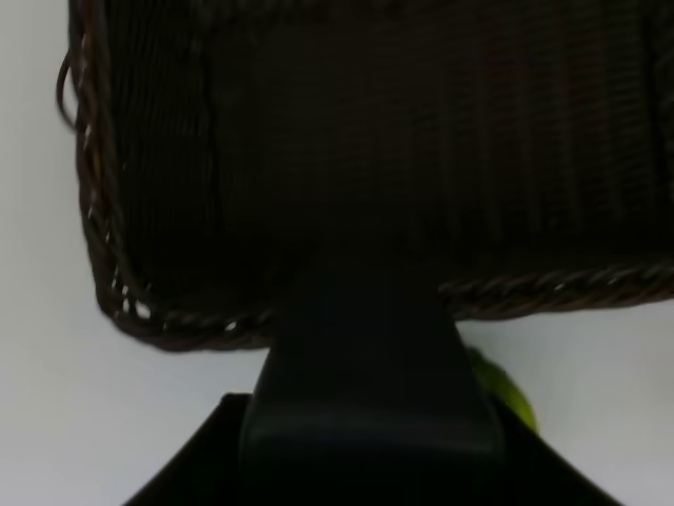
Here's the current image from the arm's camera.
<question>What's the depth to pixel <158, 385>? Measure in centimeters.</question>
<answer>31.6</answer>
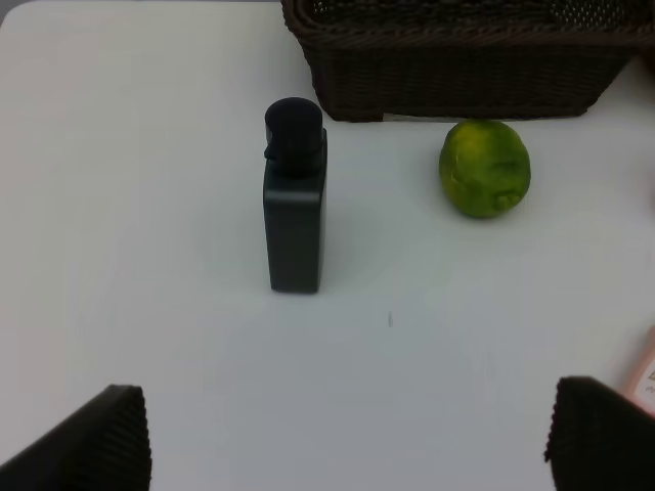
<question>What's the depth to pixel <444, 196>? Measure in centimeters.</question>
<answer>49.7</answer>
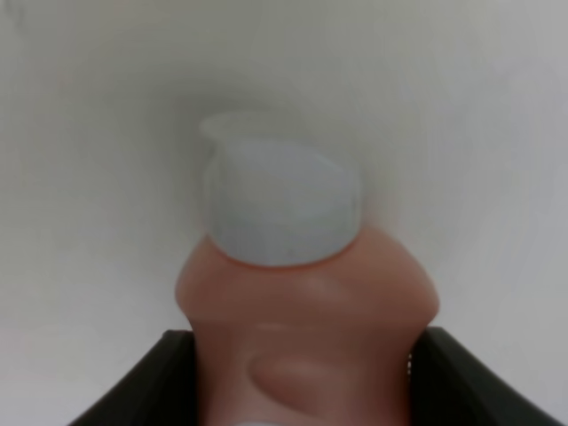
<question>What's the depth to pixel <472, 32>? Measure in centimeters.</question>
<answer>11.1</answer>
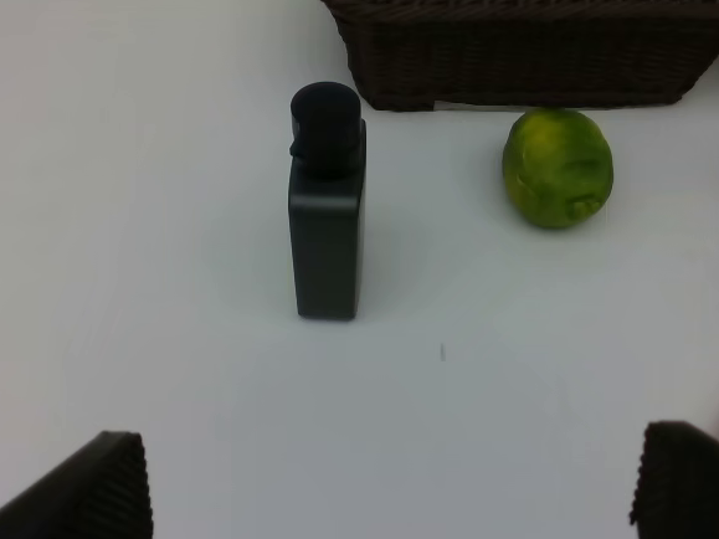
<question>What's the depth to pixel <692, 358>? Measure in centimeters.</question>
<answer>42.8</answer>
